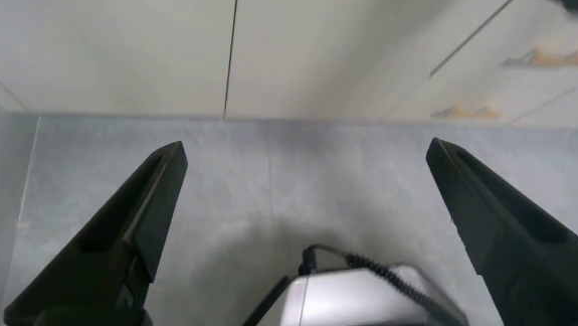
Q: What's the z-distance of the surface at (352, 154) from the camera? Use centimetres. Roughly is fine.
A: About 94 centimetres from the camera.
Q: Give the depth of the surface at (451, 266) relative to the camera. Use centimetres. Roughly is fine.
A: About 88 centimetres from the camera.
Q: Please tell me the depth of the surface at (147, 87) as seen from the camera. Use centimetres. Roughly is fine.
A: Its depth is about 62 centimetres.
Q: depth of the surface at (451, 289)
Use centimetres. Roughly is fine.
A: 85 centimetres from the camera.
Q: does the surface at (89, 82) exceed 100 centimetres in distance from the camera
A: nope
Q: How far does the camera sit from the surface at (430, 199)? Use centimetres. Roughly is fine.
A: The surface at (430, 199) sits about 95 centimetres away.
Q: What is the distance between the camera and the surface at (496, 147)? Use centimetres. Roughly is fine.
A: About 109 centimetres from the camera.
